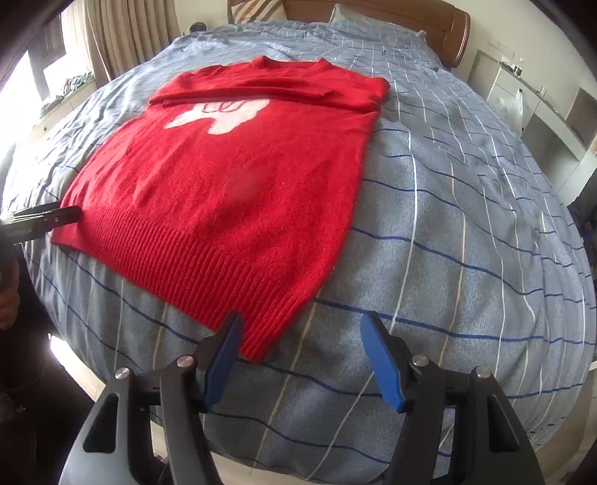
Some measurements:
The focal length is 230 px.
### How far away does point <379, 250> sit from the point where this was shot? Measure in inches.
5.6 in

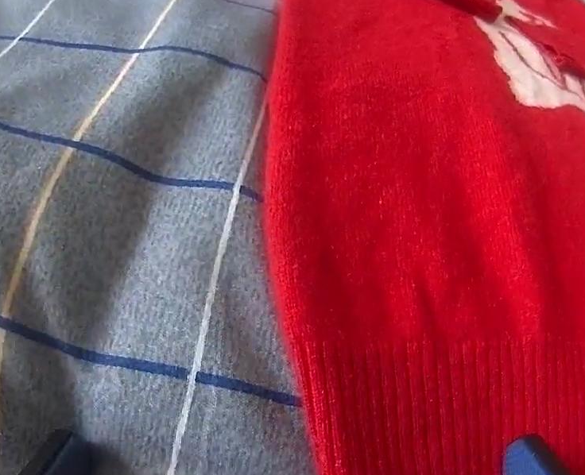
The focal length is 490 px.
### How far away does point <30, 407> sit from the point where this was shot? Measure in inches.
3.6 in

